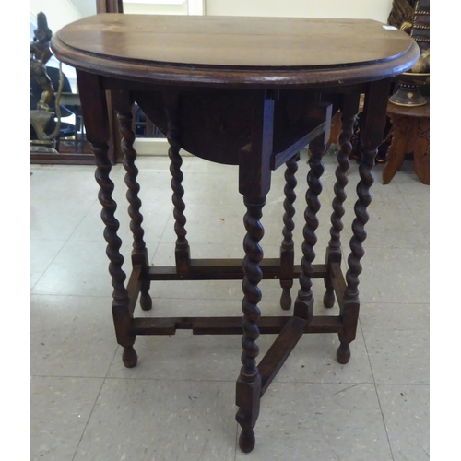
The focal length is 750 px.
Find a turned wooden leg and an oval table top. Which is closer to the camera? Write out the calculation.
Turned wooden leg: pixel (108, 206), depth ≈ 168.3 cm
Oval table top: pixel (234, 49), depth ≈ 143.1 cm
Depths: 143.1 < 168.3
Closer: oval table top
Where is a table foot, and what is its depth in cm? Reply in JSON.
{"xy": [247, 440], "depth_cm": 164.5}
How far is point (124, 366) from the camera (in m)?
1.878
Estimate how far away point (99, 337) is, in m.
1.974
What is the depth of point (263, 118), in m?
1.388
